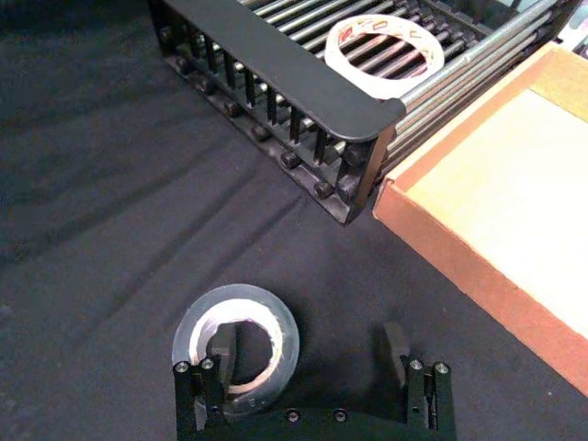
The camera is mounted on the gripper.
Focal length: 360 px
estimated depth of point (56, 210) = 9.1 inches
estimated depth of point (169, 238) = 8.8 inches
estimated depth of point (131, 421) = 6.8 inches
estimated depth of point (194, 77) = 11.4 inches
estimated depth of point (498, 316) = 7.9 inches
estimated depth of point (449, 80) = 7.9 inches
